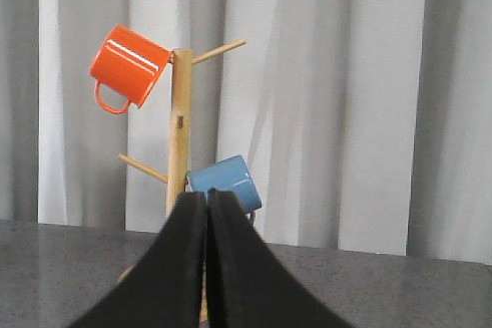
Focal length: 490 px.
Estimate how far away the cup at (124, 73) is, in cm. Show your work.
True size ≈ 6.6 cm
Edges: (95, 57), (151, 88)
Size in the image = √((151 − 95)² + (88 − 57)²) = 64 px
Depth = focal length × true size ÷ size in the image = 490 × 6.6 ÷ 64 = 50.5 cm
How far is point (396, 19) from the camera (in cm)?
63.8
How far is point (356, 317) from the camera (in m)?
0.558
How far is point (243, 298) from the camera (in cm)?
6.9
